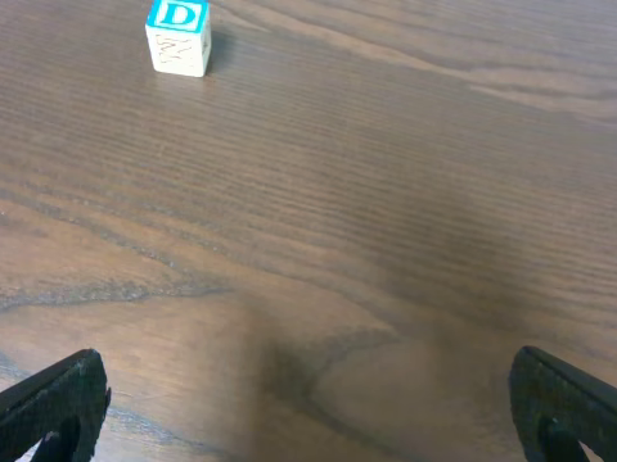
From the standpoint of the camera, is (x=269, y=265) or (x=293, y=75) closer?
(x=269, y=265)

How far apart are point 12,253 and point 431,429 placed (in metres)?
0.20

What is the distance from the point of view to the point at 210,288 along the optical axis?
0.19 meters

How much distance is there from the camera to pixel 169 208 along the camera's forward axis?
8.03 inches

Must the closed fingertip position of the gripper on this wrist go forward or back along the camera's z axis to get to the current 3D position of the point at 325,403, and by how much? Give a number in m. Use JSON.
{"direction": "forward", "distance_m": 0.079}

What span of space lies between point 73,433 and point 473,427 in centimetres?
15.6

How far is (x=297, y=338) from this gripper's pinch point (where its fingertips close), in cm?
9.0

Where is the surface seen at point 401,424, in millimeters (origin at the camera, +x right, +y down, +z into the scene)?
(39, 81, 174)

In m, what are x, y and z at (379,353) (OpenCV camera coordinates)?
(0.032, 0.055, 0.187)

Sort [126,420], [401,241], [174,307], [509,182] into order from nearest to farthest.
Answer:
[126,420]
[174,307]
[401,241]
[509,182]

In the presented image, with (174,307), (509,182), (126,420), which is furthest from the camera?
(509,182)

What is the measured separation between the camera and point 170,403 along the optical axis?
165 mm

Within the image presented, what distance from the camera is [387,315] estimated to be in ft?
0.64

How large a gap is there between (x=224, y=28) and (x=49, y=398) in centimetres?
25.5

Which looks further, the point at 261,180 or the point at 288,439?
the point at 261,180

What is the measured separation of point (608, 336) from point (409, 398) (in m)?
0.11

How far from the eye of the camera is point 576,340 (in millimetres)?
204

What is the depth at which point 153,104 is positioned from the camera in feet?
0.76

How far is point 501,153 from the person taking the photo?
25.6 cm

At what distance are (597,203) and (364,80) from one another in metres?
0.16

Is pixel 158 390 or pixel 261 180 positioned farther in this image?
pixel 261 180

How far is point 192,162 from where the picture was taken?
219 millimetres

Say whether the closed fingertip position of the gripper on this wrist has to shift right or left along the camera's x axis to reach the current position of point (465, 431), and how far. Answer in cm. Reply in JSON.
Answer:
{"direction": "right", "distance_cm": 6.8}

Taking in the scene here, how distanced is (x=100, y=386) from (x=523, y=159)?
0.25 m

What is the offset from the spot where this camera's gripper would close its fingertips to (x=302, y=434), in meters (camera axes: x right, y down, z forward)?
(-0.001, 0.047, 0.072)

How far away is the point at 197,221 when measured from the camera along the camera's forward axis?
0.20m

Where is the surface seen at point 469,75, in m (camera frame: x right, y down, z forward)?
(0.111, -0.107, 0.286)
